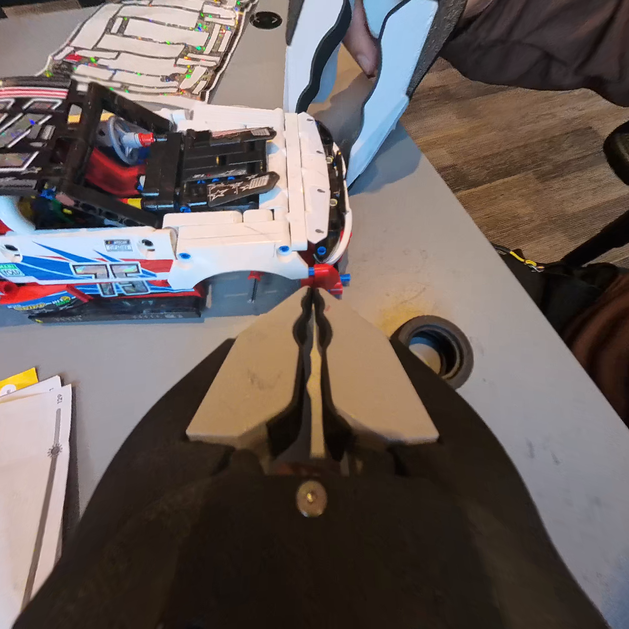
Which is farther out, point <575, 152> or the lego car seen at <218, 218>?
Point <575, 152> is more distant.
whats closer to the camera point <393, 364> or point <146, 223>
I'd say point <393, 364>.
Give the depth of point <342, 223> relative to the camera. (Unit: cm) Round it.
It's about 15 cm away.
